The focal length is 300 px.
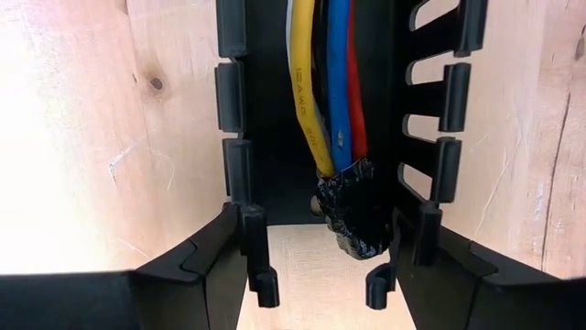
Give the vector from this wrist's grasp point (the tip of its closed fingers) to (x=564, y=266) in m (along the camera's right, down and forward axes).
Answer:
(0.096, 0.020, 0.007)

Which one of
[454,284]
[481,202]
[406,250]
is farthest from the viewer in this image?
[481,202]

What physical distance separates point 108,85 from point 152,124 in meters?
0.018

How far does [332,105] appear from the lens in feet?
0.272

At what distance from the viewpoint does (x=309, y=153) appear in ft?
0.324

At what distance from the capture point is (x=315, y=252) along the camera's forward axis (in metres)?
0.110

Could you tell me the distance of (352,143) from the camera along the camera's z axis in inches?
3.46

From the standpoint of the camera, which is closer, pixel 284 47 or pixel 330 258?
pixel 284 47

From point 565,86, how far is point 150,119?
140 millimetres

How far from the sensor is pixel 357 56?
92 mm

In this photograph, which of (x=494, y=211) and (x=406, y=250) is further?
(x=494, y=211)

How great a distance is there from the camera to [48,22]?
8.9cm

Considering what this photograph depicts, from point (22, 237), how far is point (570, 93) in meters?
0.198

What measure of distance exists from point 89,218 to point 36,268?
29mm

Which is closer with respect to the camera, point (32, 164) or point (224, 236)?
point (224, 236)

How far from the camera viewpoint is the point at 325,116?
87 mm

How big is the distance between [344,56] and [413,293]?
69mm

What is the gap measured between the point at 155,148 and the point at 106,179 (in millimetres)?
21

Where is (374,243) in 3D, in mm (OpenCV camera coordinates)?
(24, 23, 91)

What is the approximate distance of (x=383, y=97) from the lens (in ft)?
0.308

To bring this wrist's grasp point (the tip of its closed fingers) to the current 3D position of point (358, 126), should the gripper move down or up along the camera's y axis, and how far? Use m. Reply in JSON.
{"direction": "up", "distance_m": 0.031}

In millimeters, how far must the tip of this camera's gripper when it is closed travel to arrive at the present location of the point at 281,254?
20

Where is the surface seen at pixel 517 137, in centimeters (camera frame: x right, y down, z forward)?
(7.8, -1.1, 10.4)

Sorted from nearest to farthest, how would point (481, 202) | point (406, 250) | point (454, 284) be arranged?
point (454, 284)
point (406, 250)
point (481, 202)

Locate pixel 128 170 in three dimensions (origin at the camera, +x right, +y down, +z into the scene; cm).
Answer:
(-5.7, 0.1, 10.1)

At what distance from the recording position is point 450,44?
66 mm

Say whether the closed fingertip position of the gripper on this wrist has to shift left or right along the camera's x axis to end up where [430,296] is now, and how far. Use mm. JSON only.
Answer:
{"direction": "right", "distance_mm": 25}
